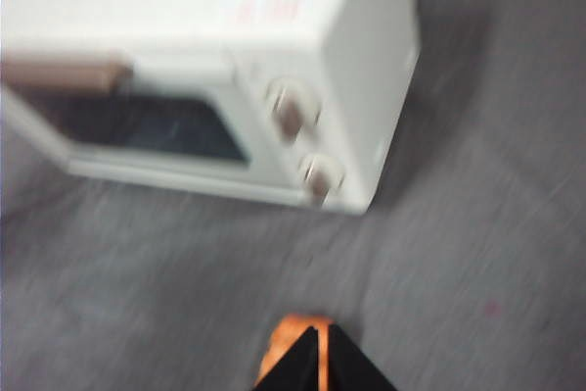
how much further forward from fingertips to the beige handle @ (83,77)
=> 205 mm.
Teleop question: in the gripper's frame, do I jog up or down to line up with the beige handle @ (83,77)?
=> Up.
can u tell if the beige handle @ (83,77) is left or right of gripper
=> Left.
